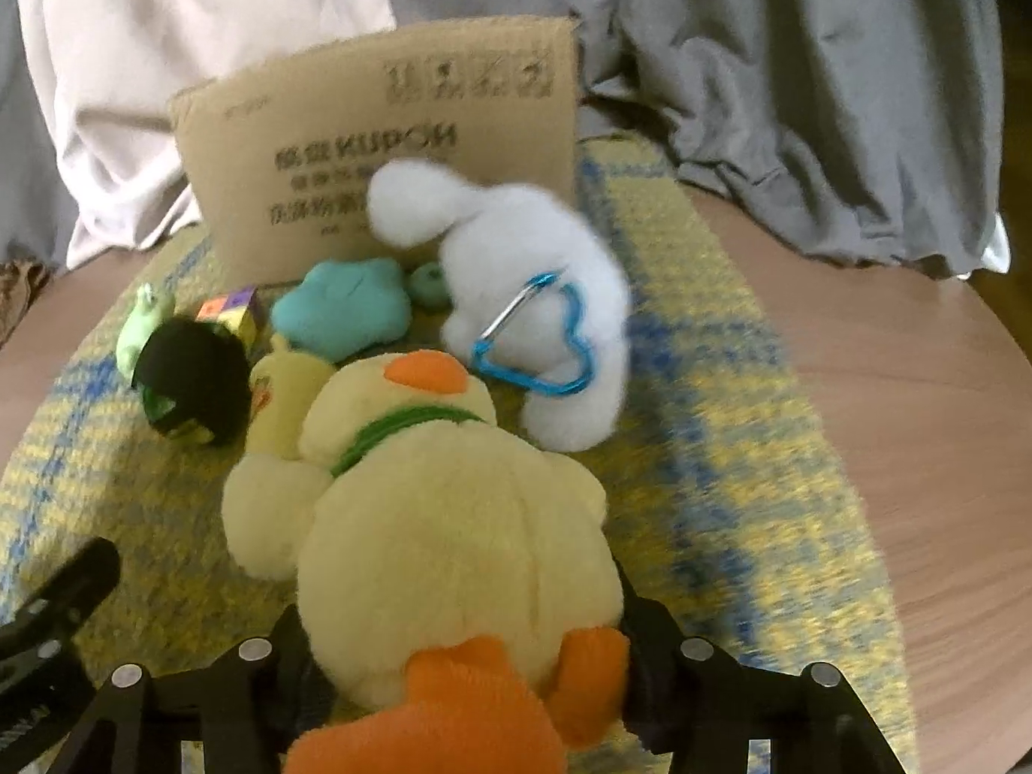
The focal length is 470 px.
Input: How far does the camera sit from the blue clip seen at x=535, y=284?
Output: ~14.3 centimetres
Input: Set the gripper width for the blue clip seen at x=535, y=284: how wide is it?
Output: ~3.6 centimetres
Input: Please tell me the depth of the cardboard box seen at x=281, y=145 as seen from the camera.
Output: ~20.1 centimetres
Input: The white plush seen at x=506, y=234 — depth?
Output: ~14.6 centimetres
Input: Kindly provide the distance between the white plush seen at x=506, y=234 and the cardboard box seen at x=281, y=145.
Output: ~15.8 centimetres
